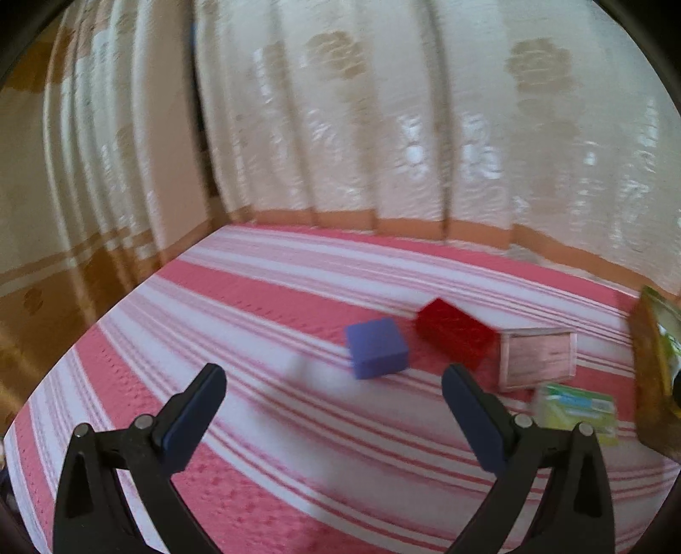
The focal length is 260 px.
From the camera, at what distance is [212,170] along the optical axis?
1.377 feet

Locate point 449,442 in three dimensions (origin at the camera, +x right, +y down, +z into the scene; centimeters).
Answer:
(7.1, 9.3, 12.9)

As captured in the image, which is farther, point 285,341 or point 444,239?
point 444,239

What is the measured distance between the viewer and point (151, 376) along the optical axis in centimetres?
18.6

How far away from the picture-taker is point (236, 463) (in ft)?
0.423

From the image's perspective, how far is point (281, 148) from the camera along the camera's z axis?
0.331 metres

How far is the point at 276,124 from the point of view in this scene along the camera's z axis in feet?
1.007

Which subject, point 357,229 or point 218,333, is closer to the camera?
point 218,333

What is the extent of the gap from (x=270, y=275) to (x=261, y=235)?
0.428ft

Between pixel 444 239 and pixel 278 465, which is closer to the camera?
pixel 278 465

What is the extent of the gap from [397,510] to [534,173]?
0.368 m

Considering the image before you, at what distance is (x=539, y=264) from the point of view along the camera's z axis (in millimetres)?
279

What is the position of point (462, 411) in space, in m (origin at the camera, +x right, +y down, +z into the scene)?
(0.048, 0.045, 0.082)

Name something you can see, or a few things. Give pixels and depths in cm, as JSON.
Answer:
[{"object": "red box", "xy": [456, 333], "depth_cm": 17.5}, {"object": "table", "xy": [277, 460], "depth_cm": 13.1}]

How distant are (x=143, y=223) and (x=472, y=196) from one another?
64.5cm

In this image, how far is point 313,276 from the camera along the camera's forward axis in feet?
0.954

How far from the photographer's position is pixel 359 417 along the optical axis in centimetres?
15.4

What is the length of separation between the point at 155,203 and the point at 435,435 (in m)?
0.446
